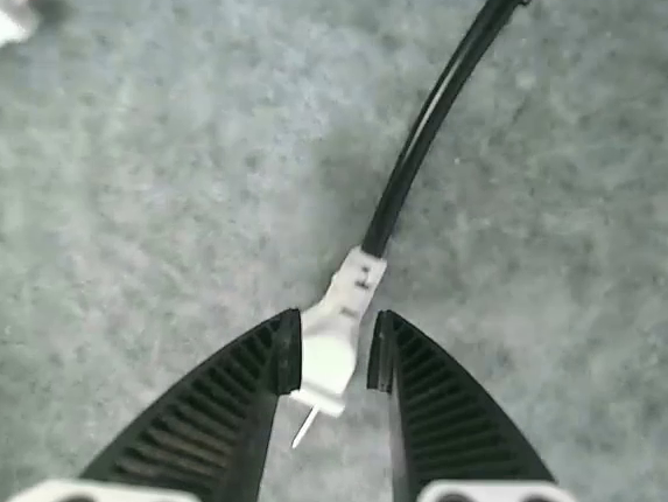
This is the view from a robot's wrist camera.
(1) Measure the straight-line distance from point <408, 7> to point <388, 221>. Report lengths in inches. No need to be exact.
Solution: 2 in
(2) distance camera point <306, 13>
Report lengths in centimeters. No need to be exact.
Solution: 12 cm
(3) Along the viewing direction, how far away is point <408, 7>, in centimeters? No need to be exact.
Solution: 12 cm
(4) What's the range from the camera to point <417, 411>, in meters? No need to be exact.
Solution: 0.10 m
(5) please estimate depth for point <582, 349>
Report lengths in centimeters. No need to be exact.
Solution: 13 cm
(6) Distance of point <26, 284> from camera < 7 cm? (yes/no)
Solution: no
